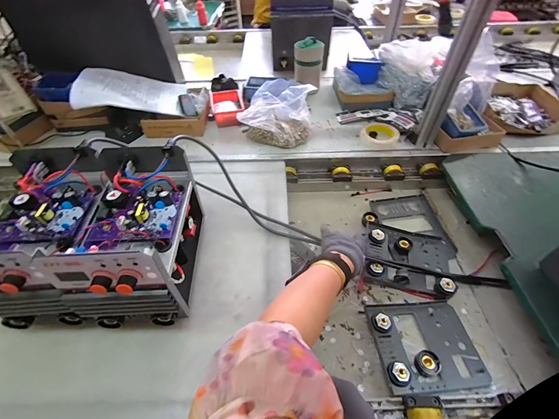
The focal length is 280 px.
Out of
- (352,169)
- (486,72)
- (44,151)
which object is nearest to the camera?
(44,151)

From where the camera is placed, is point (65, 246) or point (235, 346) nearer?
point (235, 346)

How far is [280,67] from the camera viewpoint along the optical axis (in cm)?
113.7

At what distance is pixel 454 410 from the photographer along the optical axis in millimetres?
441

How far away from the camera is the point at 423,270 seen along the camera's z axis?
1.999ft

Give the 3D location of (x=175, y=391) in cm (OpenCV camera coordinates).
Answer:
(-15.8, 27.8, 42.4)

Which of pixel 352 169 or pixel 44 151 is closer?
pixel 44 151

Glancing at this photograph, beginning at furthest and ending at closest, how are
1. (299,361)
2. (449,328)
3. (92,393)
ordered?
(449,328) > (92,393) > (299,361)

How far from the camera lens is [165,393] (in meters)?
0.421

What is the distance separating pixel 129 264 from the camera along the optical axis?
13.91 inches

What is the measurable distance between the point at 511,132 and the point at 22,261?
3.737 feet

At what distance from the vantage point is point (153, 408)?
40.6cm

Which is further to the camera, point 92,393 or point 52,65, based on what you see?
point 52,65

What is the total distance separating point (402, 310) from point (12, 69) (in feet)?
4.531

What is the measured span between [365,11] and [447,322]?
2.172 m

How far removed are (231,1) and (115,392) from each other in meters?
2.543

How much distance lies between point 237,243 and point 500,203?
60.9 cm

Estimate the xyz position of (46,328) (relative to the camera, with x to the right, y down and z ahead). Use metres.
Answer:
(-0.394, 0.201, 0.470)

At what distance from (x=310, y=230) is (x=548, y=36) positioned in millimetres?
1992

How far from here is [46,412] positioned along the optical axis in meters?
0.396

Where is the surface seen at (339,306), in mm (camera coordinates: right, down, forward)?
(124, 201, 578)

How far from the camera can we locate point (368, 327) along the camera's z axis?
542mm

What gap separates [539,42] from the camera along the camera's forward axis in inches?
62.79
